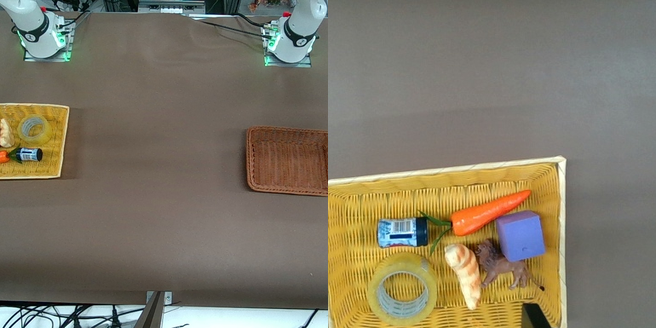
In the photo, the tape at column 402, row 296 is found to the left of the gripper.
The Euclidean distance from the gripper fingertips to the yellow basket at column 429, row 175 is 319 mm.
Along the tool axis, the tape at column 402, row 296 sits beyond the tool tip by 401 mm.
